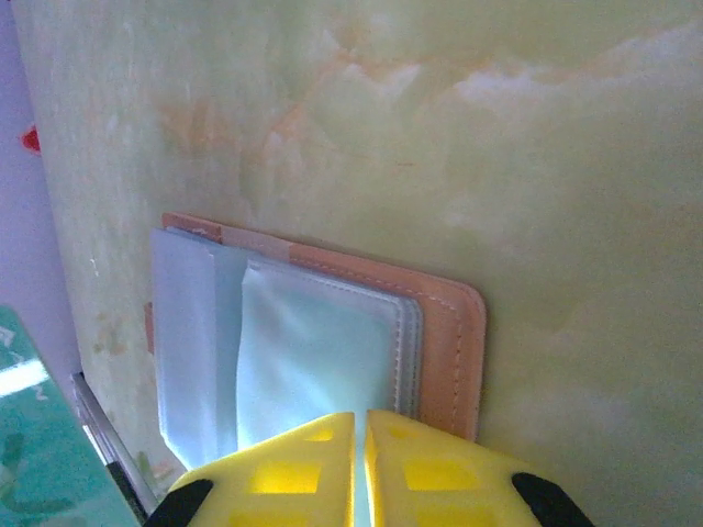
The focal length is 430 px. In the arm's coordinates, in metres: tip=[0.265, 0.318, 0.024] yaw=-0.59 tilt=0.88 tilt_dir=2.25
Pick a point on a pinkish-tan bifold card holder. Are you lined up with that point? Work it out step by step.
Pinkish-tan bifold card holder: pixel (445, 317)
Spot straight below the gripper: (399, 412)
Offset right in the image: about 0.015 m
Offset up in the image: about 0.028 m
Image right, in the arm's axes = (cos(yaw), sin(yaw)) = (cos(-0.59), sin(-0.59)) = (0.831, -0.556)
Image up, in the arm's axes = (-sin(yaw), cos(yaw)) = (0.556, 0.831)
Move = offset right * image right + offset up * image up = 0.015 * (0.831, -0.556) + 0.028 * (0.556, 0.831) = (0.028, 0.015) m
Target = tip + move = (0.265, 0.318) + (0.028, 0.015) = (0.293, 0.333) m
Distance to move = sqrt(0.028^2 + 0.015^2) = 0.032 m
Lined up (within 0.02 m)? 0.032 >= 0.02, so no
